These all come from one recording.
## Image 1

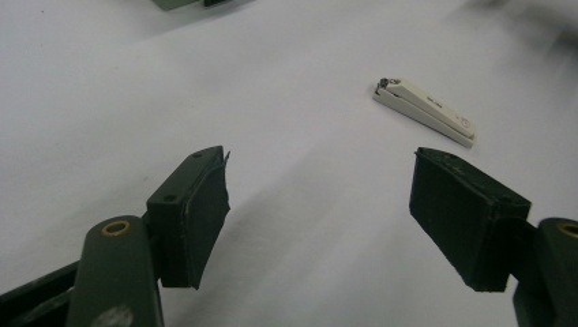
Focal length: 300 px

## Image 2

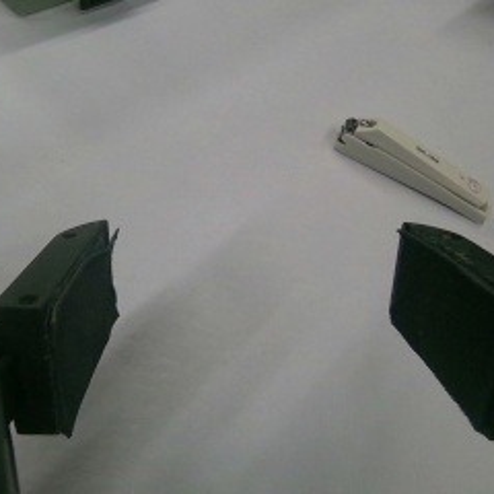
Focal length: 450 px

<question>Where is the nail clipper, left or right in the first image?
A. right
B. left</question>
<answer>A. right</answer>
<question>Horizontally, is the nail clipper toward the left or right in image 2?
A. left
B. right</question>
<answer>B. right</answer>
